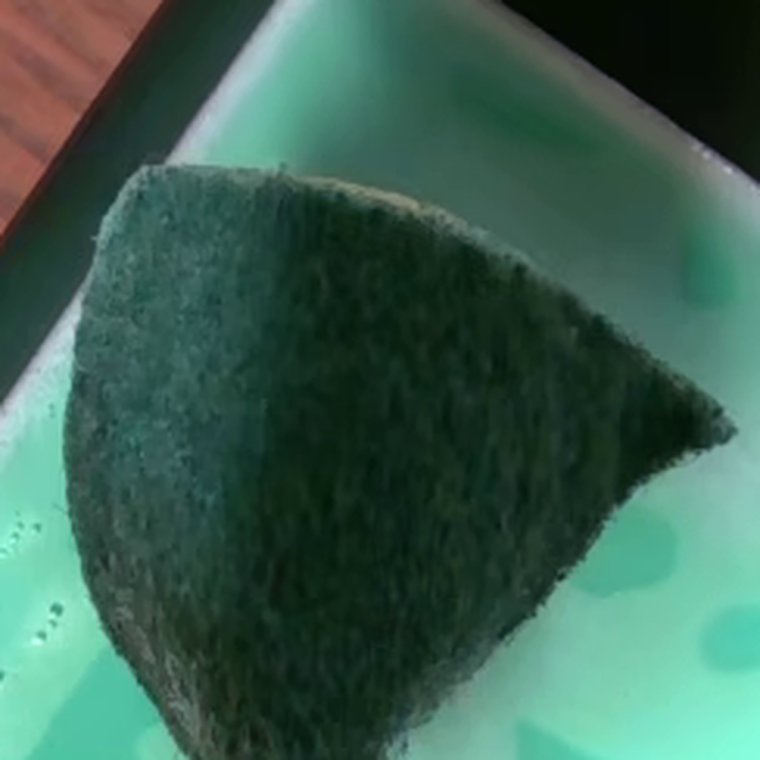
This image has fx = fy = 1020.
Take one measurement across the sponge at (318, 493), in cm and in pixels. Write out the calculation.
Physical size ≈ 5.0 cm
Edges: (92, 280), (489, 653)
Apparent size = √((489 - 92)² + (653 - 280)²) = 545 px
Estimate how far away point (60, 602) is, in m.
0.178
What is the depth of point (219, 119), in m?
0.185
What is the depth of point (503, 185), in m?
0.192
